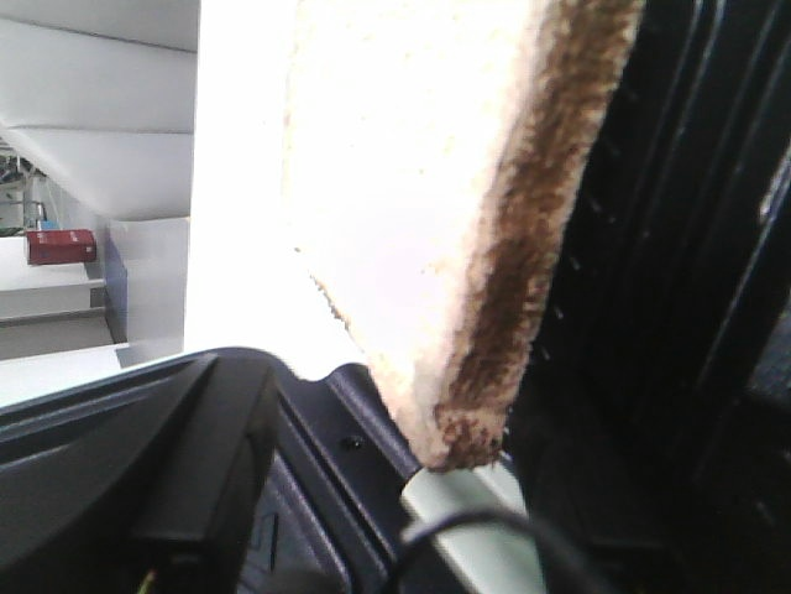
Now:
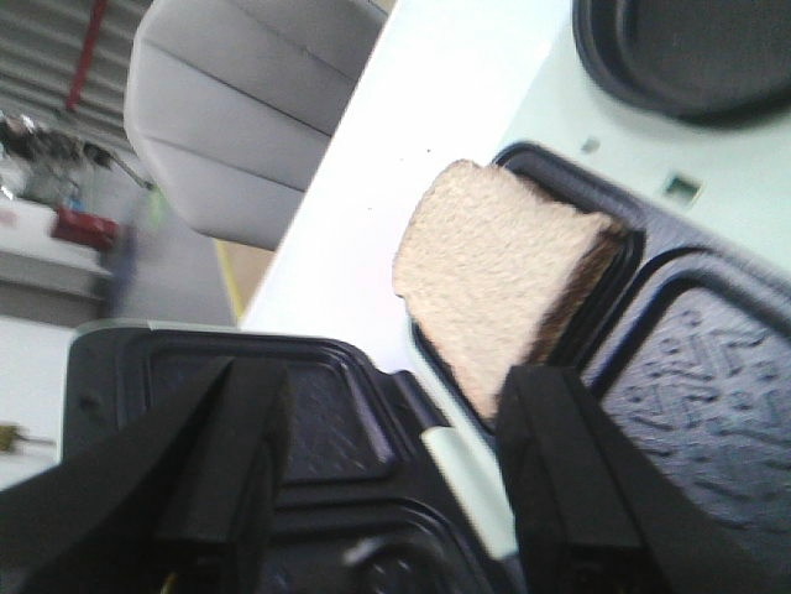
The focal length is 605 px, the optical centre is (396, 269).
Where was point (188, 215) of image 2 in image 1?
[101, 205]
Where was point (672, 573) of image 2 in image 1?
on the gripper
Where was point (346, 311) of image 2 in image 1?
[282, 269]
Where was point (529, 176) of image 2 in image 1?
out of view
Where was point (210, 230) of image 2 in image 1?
[134, 213]
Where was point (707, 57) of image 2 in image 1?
out of view
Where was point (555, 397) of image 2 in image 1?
on the gripper
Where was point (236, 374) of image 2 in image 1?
on the gripper
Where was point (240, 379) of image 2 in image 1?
on the gripper
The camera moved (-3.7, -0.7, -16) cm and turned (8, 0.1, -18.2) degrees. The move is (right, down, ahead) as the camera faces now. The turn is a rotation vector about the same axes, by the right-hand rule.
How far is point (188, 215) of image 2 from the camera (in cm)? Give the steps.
Same point in image 1: (101, 205)
Lens distortion: small
With the camera's turn undone = (101, 205) rotated by (-8, -0.1, 18.2) degrees = (125, 201)
Shift in x = 125 - 188 = -63 px
Pixels from centre = 125 - 396 = -271 px
Depth = (focal length · move right - pixels from centre · move ahead) / shift = (605 · (-3.7) - (-271) · (-16)) / (-63) = (-2238.5 - 4336) / (-63) = -6574.5 / (-63) = 104.4 cm
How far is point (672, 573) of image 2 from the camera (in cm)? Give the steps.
Same point in image 1: it moves with the camera, so can't triangulate
Depth by eye ≈ 6.5 cm
